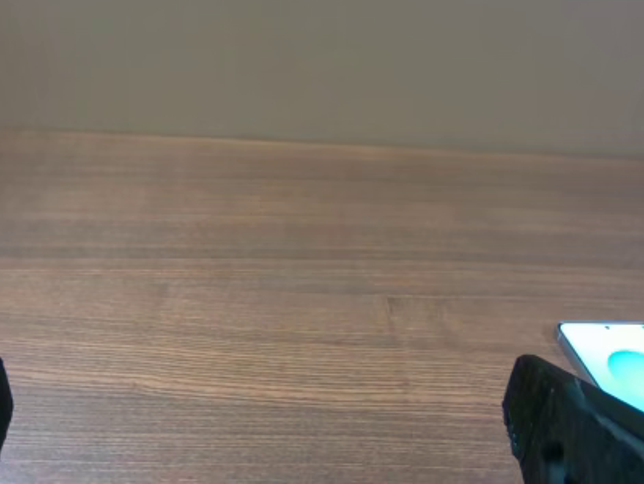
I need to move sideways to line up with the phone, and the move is 237 mm to the right.
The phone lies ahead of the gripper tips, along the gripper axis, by 184 mm.
